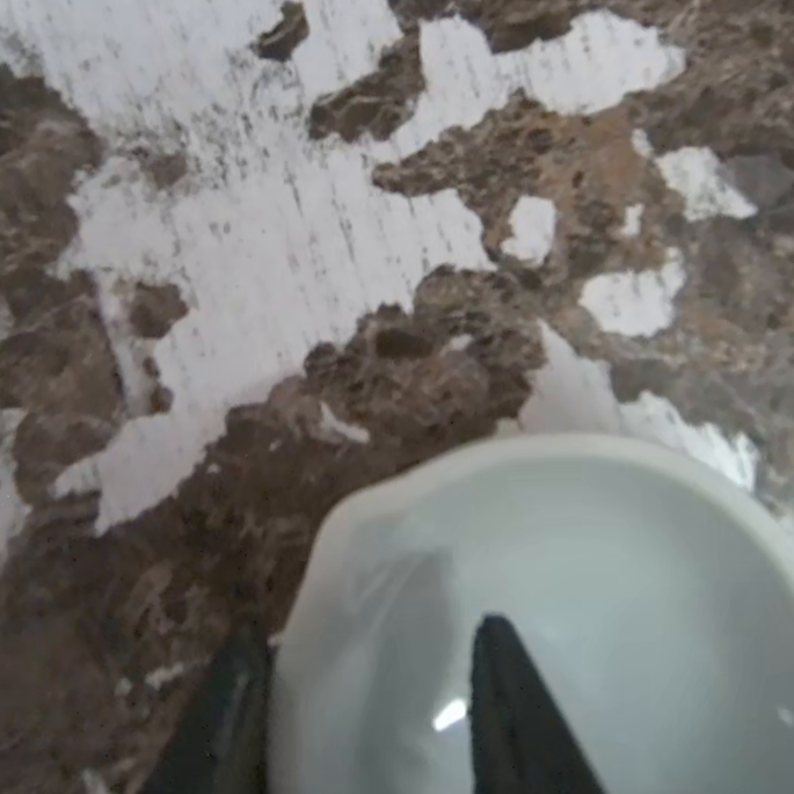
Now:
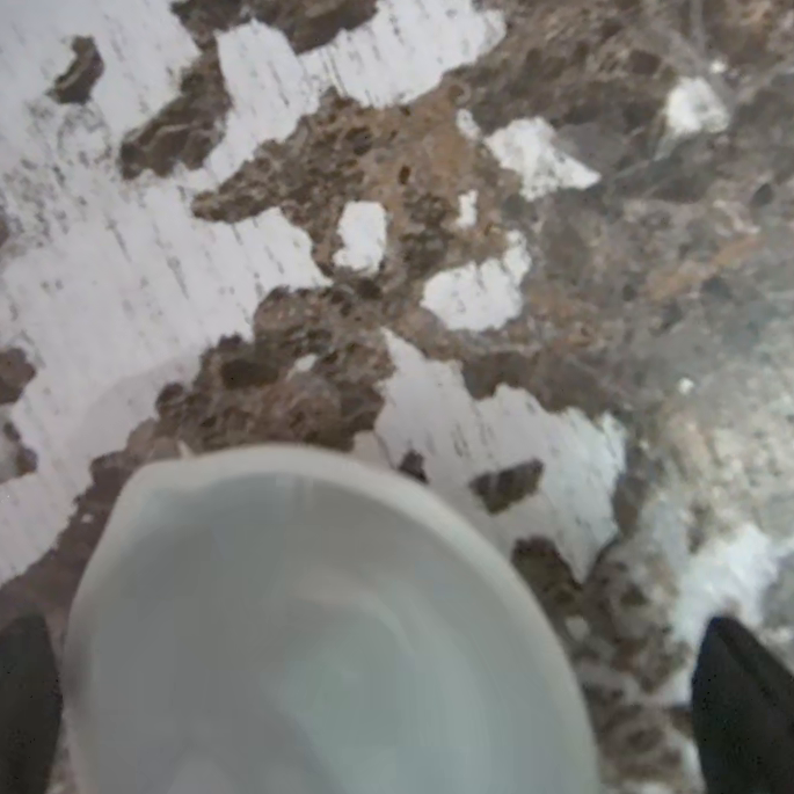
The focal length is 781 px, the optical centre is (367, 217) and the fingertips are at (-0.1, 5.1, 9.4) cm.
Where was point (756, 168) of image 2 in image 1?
out of view
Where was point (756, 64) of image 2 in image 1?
out of view
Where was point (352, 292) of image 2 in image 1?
[515, 281]
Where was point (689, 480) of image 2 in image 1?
out of view
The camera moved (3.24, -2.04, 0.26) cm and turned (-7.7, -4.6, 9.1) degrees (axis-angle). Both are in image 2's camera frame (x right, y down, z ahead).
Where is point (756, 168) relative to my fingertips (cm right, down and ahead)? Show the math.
Match in image 1: out of view, so can't triangulate
Depth by eye ~ 10.3 cm
Right of the camera = (x - centre x) * depth / focal length = (756 - 367) * 10.3 / 781 = 5.1 cm
Down from the camera = (y - centre y) * depth / focal length = (168 - 217) * 10.3 / 781 = -0.6 cm
Offset = (right, down, depth) - fingertips = (5.1, -0.6, 10.3) - (-0.1, 5.1, 9.4) = (5.2, -5.7, 0.9) cm
Between the fingers? no
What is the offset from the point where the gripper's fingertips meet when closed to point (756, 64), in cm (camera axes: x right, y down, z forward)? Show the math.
Match in image 1: out of view, so can't triangulate
Depth by eye ~ 10.2 cm
Right of the camera = (x - centre x) * depth / focal length = (756 - 367) * 10.2 / 781 = 5.1 cm
Down from the camera = (y - centre y) * depth / focal length = (64 - 217) * 10.2 / 781 = -2.0 cm
Offset = (right, down, depth) - fingertips = (5.1, -2.0, 10.2) - (-0.1, 5.1, 9.4) = (5.2, -7.1, 0.8) cm
Between the fingers? no
